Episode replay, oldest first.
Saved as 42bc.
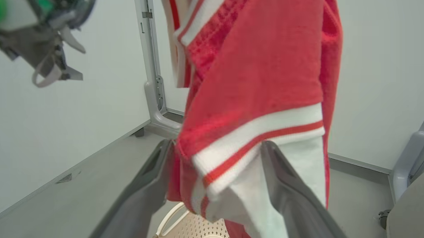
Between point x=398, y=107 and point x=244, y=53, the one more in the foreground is point x=244, y=53.
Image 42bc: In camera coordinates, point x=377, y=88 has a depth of 24.4 inches.
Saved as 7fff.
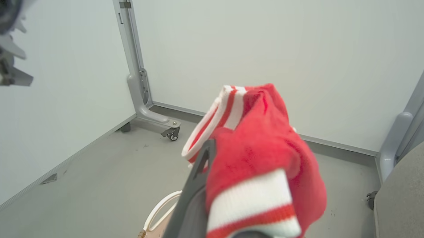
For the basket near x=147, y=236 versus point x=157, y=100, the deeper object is point x=157, y=100.
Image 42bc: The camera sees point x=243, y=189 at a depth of 4.6 inches.
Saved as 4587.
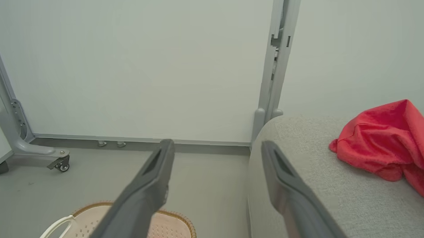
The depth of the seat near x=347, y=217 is 10.5 inches.
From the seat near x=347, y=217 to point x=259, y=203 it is 7.6 inches.
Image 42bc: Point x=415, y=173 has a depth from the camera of 25.1 inches.
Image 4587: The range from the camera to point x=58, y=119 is 33.9 inches.
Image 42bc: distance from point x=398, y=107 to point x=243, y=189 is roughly 28.2 inches
